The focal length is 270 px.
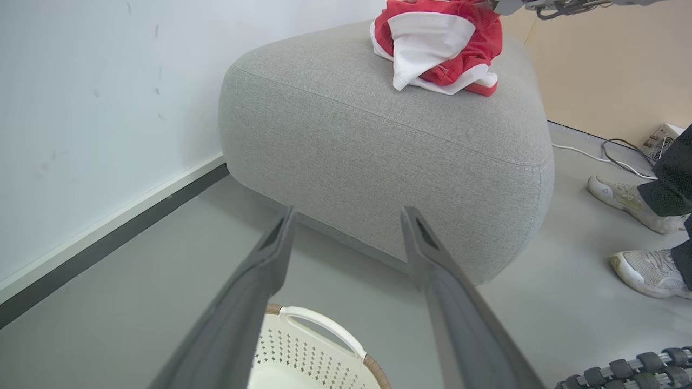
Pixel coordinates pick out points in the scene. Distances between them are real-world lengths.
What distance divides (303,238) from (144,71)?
41.9 cm

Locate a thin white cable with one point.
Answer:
[590,155]

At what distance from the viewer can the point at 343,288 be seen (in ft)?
1.68

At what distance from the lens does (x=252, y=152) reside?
45.3 cm

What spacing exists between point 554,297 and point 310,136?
602mm

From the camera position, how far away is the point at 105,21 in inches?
13.98

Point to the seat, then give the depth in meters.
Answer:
(379,151), 0.361 meters

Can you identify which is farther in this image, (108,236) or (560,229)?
(560,229)

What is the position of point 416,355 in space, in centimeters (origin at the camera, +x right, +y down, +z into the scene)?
(11.4, 25.0, 43.5)

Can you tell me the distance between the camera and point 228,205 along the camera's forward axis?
0.62 m

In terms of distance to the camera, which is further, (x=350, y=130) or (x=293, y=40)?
(x=293, y=40)

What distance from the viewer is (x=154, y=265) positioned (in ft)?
1.63

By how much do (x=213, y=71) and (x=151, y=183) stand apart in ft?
0.88

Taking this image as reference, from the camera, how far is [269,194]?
0.50 m

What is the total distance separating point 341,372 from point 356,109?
352 mm

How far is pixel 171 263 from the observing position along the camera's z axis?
0.50 meters

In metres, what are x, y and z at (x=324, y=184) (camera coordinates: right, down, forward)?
(-0.038, -0.035, 0.421)

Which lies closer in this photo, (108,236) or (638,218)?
(108,236)

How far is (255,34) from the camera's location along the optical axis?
596 mm
